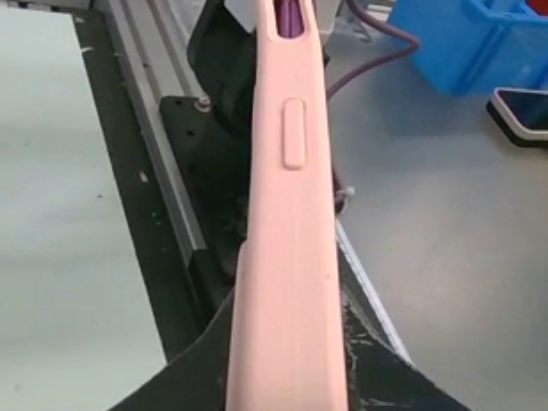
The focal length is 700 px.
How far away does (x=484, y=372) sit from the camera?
19.53 inches

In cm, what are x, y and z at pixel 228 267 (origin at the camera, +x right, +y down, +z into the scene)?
(-3.0, 4.2, 47.2)

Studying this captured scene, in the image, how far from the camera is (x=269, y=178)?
98 mm

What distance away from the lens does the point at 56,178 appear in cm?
50.2

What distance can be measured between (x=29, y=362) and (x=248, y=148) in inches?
7.96

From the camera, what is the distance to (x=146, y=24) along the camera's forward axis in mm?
693

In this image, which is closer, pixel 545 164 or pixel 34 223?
pixel 34 223

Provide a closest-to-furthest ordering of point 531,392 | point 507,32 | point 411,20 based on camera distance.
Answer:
point 531,392 → point 507,32 → point 411,20

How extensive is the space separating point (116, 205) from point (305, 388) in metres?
0.442

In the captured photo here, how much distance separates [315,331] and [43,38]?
604 millimetres

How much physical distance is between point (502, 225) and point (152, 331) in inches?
14.23

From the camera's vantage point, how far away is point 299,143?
10.2 centimetres

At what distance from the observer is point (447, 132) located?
73.3cm

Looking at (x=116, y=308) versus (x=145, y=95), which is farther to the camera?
(x=145, y=95)

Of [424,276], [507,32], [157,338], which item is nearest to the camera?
[157,338]

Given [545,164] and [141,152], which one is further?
[545,164]

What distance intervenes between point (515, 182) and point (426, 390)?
0.661 meters

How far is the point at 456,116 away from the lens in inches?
30.15

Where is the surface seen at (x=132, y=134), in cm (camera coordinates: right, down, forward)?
(-11.5, -5.8, 57.2)

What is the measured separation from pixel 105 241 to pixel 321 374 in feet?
1.362

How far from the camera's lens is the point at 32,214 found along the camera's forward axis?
47.2 centimetres

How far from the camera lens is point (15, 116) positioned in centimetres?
53.6

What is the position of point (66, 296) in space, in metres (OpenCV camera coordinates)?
(-0.127, 0.056, 0.432)
